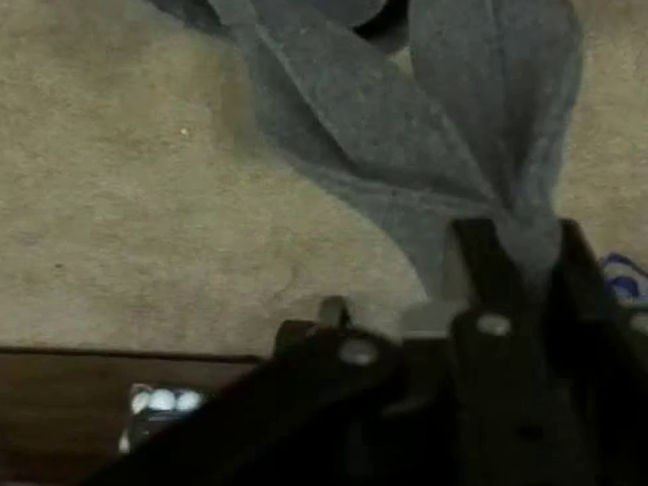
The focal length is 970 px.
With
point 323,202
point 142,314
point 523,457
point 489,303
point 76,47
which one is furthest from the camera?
point 142,314

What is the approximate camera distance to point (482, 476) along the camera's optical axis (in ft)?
0.30

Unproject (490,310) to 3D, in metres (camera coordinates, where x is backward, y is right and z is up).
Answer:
(-0.132, 0.023, -0.009)

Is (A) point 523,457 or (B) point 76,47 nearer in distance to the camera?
(A) point 523,457

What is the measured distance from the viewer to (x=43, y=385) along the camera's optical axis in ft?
5.29

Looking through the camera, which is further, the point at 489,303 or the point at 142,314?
the point at 142,314

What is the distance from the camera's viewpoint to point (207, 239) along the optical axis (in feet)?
4.77

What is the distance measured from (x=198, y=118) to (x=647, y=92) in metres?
0.60

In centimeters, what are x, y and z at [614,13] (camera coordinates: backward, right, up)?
(-119.9, 36.3, 28.7)

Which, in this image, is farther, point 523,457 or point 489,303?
point 489,303

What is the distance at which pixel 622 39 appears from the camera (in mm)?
1218

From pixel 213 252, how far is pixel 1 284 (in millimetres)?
347

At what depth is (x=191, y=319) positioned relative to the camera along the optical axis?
60.89 inches

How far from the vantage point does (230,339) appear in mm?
1562

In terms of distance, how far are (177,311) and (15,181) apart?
0.32 meters

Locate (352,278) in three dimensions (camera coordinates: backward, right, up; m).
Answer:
(-1.472, 0.043, -0.052)

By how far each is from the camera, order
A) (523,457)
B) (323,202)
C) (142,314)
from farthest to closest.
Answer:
(142,314) > (323,202) > (523,457)

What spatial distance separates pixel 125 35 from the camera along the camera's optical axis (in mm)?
1273

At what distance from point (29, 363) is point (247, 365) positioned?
35.3cm

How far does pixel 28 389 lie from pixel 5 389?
3.8 cm

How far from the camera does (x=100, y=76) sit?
1.31 meters

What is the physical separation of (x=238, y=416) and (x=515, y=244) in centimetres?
6.7

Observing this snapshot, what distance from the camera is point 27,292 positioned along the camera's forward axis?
1543 mm
